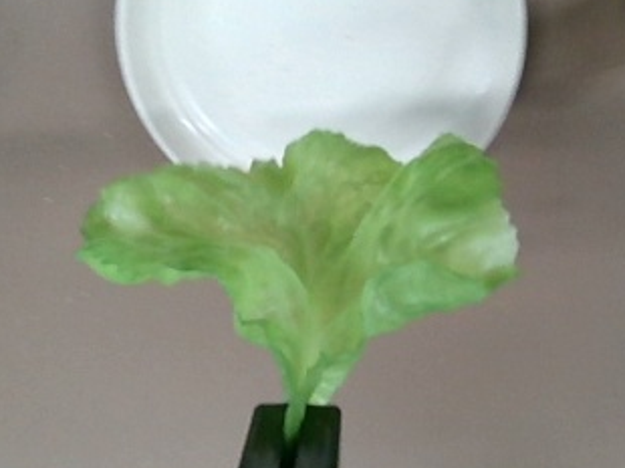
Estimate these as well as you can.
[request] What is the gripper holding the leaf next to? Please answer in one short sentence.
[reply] The leaf is being held next to a white plate.
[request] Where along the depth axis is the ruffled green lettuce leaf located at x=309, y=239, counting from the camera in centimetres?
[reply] I'd say 14.9 cm.
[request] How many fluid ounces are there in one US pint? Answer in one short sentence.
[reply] There are 16 US fluid ounces in one US pint.
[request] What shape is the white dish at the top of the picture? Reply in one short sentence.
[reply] The white dish is round.
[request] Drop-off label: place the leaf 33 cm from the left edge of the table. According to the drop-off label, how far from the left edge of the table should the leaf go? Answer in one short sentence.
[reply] The leaf should go 33 cm from the left edge of the table.
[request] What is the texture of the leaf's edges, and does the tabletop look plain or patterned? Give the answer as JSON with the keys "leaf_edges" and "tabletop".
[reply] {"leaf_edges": "ruffled", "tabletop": "plain"}
